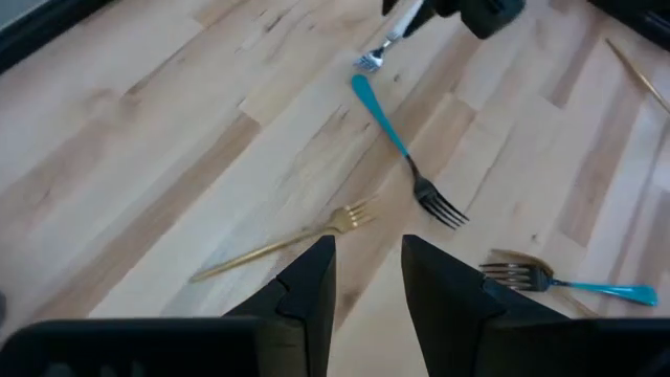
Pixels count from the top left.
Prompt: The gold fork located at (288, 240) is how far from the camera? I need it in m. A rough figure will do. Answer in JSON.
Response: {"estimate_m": 0.32}

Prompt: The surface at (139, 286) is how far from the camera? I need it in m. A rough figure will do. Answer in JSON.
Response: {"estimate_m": 0.28}

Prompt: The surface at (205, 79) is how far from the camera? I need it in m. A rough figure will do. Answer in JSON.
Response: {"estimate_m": 0.36}

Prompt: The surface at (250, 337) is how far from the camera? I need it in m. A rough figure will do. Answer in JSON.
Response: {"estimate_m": 0.03}

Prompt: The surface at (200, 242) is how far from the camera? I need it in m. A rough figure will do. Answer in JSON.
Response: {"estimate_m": 0.30}

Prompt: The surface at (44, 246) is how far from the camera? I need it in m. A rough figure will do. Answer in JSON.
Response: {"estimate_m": 0.28}

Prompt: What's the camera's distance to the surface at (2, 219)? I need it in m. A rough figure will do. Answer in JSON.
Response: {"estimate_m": 0.28}

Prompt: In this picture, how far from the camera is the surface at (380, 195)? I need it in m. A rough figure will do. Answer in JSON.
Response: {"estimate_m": 0.35}

